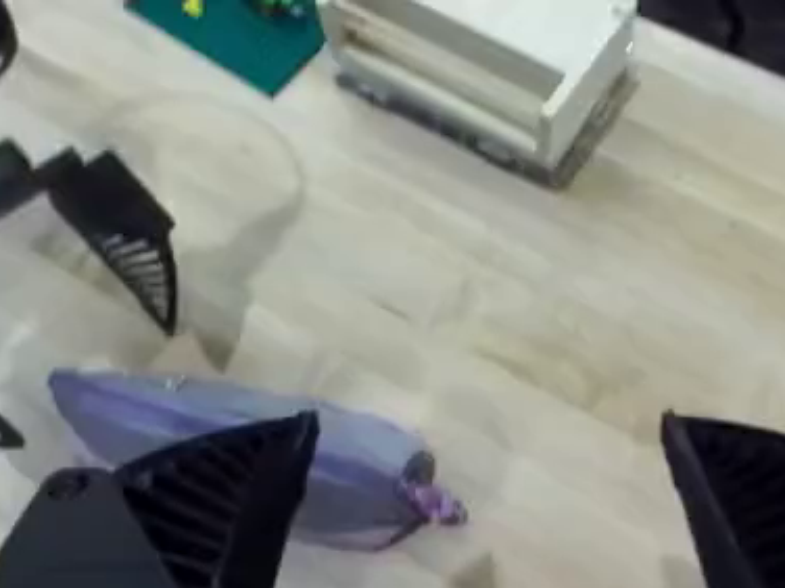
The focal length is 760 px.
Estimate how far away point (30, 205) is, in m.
0.559
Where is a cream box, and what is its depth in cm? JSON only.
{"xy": [485, 61], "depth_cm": 51.0}
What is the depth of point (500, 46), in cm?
49.5
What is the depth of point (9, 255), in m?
0.545
